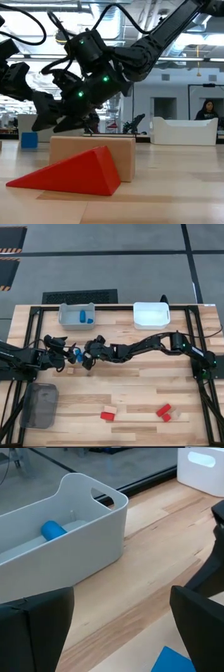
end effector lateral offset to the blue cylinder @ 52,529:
8.8 cm left
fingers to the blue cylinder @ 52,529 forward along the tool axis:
21.3 cm
